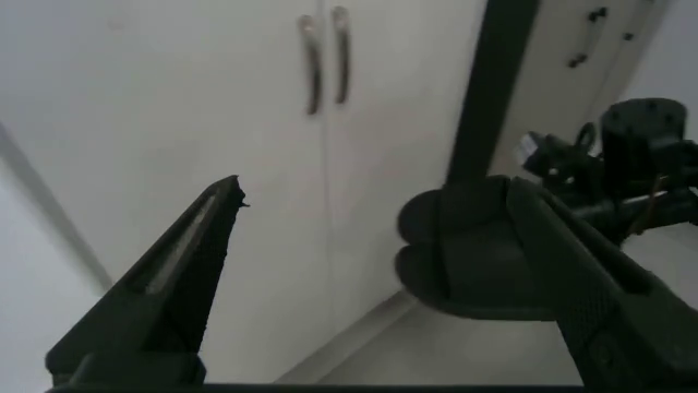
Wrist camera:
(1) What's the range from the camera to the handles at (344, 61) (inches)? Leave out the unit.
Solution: 10.3
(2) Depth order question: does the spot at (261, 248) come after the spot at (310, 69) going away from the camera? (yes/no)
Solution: yes
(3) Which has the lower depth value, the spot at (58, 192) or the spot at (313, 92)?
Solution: spot at (58, 192)
